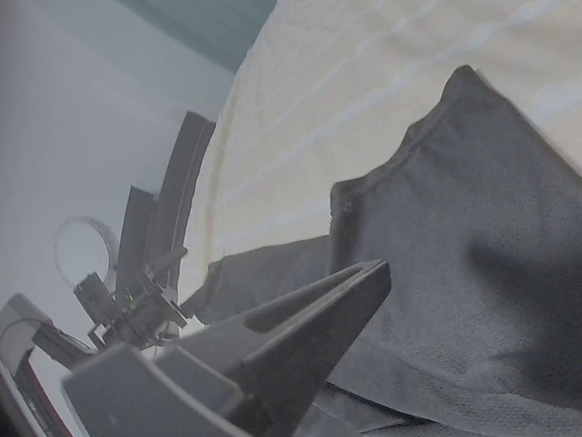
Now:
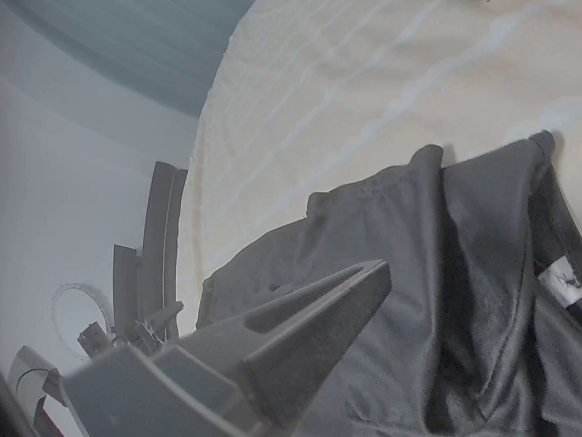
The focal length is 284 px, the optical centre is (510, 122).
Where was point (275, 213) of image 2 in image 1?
[305, 218]
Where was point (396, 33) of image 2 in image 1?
[512, 9]
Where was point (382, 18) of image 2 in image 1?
out of view
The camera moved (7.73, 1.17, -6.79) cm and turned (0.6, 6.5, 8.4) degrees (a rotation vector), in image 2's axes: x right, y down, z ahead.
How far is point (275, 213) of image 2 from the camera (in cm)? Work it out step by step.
Same point in image 1: (305, 218)
Lens distortion: too large to triangulate
Depth by eye ≈ 25.6 cm
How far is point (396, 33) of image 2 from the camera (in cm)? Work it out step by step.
Same point in image 1: (512, 9)
Lens distortion: too large to triangulate
Depth by eye ≈ 25.3 cm
